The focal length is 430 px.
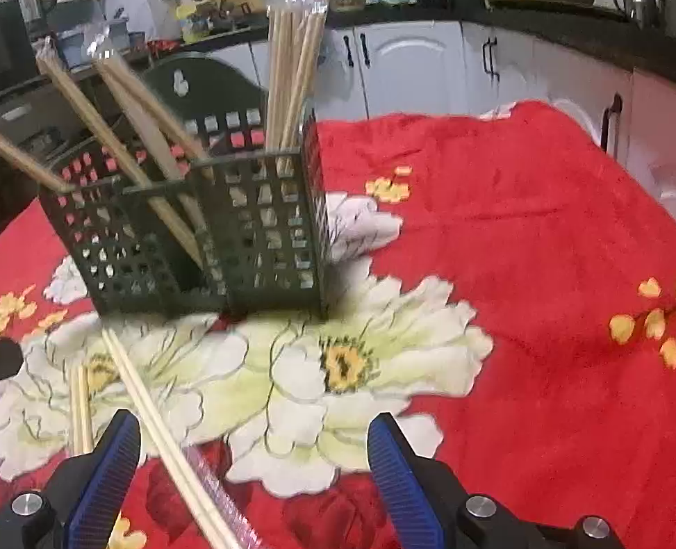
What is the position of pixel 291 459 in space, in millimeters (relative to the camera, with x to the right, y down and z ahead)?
(-19, 82, 178)

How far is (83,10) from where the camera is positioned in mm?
1292

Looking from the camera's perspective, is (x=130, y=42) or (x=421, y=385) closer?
(x=421, y=385)

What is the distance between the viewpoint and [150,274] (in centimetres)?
26.1

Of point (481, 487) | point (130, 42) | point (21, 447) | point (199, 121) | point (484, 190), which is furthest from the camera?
point (130, 42)

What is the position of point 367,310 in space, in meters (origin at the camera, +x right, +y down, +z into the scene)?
(0.018, 0.021, 0.255)

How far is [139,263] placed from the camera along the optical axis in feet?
0.839

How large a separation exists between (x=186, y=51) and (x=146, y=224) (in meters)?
1.660

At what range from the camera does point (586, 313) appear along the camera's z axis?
22.3cm

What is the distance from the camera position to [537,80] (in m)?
0.736

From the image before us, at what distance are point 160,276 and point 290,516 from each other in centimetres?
17.7

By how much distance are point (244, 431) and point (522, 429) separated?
0.133 metres

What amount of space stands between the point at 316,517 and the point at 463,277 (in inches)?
6.74

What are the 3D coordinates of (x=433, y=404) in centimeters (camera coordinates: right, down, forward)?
(4.7, 6.0, 19.4)

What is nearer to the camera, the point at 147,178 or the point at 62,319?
the point at 147,178

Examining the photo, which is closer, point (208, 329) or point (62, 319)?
point (208, 329)

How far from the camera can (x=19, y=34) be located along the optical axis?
0.748 metres

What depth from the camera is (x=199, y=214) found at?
232mm

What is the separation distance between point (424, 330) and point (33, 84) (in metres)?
1.221

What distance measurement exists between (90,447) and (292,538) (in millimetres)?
121

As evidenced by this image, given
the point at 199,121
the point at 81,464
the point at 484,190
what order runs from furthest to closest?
the point at 484,190 → the point at 199,121 → the point at 81,464

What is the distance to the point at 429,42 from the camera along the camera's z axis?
4.665 feet

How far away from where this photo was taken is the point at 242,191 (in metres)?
0.223
